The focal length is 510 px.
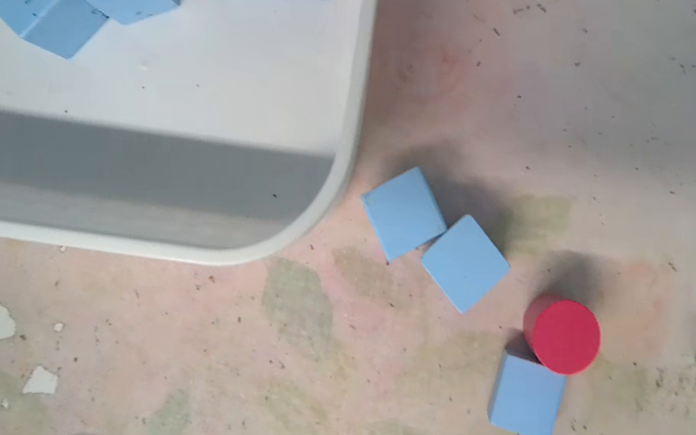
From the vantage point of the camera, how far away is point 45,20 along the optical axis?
26.5 cm

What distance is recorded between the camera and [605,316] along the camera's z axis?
23.8cm

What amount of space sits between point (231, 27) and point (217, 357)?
15.5 cm

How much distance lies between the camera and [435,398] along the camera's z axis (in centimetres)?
25.2

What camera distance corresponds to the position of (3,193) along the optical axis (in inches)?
11.54

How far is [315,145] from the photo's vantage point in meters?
0.267

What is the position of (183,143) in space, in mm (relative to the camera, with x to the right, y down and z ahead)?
(-79, -35, 280)

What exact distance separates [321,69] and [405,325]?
0.127 m

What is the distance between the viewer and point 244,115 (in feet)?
0.901

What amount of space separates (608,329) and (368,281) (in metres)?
0.121

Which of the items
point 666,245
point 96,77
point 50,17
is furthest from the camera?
point 96,77

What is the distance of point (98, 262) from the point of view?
11.25 inches

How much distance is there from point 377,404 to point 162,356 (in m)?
0.107

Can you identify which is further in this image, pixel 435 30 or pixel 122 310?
pixel 122 310

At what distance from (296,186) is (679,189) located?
0.194 metres

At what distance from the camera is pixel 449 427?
0.821 feet

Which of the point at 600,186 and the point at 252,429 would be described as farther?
the point at 252,429

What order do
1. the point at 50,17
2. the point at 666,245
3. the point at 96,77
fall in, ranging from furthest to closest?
1. the point at 96,77
2. the point at 50,17
3. the point at 666,245

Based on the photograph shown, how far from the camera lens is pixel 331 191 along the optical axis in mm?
200

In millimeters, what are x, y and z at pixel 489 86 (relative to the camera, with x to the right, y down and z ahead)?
(74, -62, 253)

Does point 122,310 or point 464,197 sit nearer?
point 464,197

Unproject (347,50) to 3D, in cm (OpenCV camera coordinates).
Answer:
(0.2, -8.0, 26.6)

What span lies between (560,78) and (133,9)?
0.715ft
